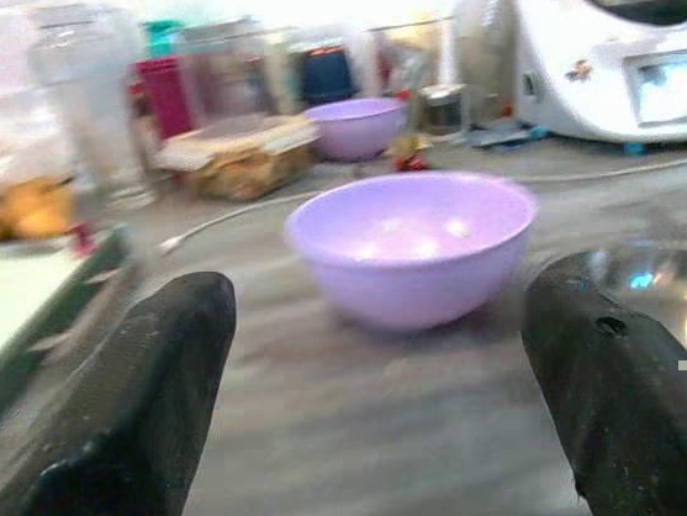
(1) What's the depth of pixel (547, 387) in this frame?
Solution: Around 9.1cm.
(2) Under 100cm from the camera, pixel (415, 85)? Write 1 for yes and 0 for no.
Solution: 1
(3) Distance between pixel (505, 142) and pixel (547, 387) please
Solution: Straight line: 59.9cm.
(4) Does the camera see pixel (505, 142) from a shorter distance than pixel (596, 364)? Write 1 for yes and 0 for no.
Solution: 0
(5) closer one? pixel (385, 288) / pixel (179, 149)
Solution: The nearer one is pixel (385, 288).
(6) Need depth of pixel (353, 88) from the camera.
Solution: It's about 74.9cm away.
